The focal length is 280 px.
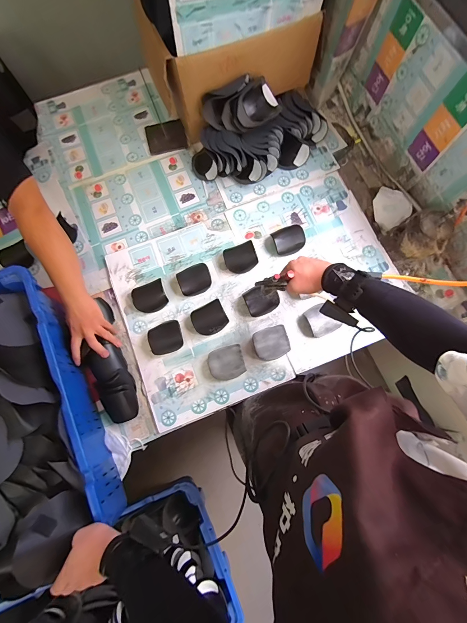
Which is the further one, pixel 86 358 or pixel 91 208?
pixel 91 208

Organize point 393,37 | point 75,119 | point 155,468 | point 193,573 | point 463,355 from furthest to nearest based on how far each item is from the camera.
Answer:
point 155,468 > point 75,119 > point 193,573 > point 393,37 > point 463,355

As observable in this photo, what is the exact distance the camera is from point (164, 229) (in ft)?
2.815

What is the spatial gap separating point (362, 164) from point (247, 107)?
412 millimetres

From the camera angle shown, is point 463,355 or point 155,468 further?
point 155,468

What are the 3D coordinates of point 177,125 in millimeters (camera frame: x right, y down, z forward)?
(-187, -621, 925)

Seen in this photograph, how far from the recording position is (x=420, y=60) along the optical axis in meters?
0.682

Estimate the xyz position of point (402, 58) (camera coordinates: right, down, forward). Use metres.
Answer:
(0.441, -0.660, 0.721)

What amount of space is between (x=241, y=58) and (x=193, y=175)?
12.64 inches

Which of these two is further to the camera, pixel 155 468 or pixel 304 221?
pixel 155 468

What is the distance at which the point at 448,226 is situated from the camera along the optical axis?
27.50 inches

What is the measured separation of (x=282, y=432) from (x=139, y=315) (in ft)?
1.688

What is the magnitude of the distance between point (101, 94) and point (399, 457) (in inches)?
52.88

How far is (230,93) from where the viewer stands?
0.766 m

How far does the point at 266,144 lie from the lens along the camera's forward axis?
0.836 metres

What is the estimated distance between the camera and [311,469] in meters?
0.315

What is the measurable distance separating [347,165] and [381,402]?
2.725 ft

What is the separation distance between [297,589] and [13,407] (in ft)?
1.949

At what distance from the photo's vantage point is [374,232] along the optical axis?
83.2 centimetres

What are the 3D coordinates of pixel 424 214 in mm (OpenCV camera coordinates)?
(501, -255, 727)

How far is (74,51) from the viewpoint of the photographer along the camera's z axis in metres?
1.495

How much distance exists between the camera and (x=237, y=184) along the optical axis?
0.882 metres

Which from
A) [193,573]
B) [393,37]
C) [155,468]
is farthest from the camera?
[155,468]
